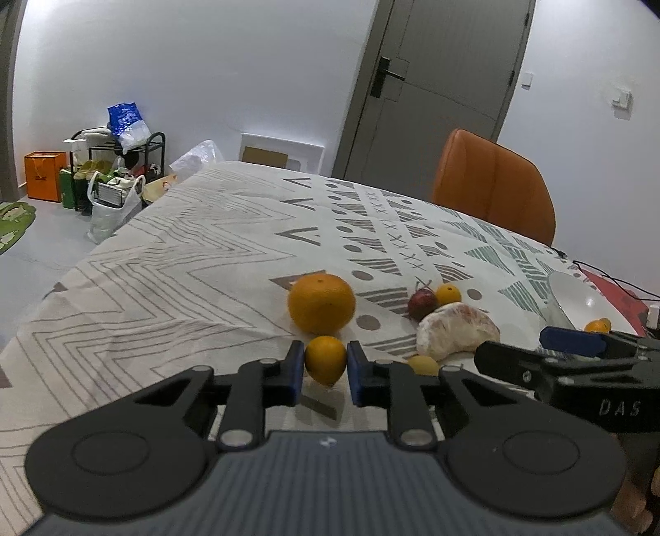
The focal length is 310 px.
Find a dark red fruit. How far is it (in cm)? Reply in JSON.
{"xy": [423, 302], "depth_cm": 23.6}
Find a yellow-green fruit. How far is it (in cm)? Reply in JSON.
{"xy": [425, 365], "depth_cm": 17.3}
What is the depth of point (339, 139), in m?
1.577
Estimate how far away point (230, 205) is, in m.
0.330
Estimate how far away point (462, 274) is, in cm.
31.2
